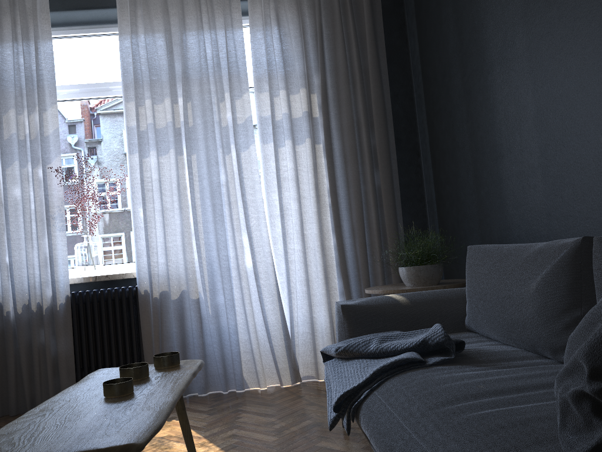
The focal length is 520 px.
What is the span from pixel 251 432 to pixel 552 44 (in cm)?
216

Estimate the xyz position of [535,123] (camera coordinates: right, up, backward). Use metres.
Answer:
(1.02, 0.48, -2.26)

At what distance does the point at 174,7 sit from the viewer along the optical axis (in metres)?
3.57

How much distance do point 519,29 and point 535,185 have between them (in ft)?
2.28

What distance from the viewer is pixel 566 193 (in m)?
2.08

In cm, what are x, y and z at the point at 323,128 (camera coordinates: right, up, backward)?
(15, 73, -360)

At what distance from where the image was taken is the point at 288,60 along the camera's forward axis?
140 inches

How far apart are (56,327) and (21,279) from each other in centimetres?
39

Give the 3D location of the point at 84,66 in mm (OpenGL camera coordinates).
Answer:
(-1613, 1254, -3891)

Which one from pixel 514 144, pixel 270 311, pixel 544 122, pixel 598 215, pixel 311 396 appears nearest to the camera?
pixel 598 215

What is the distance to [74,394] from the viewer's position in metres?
1.20

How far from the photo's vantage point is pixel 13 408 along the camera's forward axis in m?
3.30

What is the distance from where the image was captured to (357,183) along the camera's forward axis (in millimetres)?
3543

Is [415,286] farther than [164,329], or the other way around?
[164,329]

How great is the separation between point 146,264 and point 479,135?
7.27ft

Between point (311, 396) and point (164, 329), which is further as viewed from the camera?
point (164, 329)

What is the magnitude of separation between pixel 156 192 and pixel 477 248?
7.08ft

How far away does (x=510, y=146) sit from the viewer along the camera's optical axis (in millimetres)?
2494

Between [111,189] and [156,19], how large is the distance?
1.24 metres

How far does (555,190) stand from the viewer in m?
2.16

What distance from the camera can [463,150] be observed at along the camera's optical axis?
10.0ft

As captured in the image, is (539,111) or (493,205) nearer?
(539,111)

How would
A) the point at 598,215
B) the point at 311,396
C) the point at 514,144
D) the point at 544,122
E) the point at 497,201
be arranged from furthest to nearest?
1. the point at 311,396
2. the point at 497,201
3. the point at 514,144
4. the point at 544,122
5. the point at 598,215
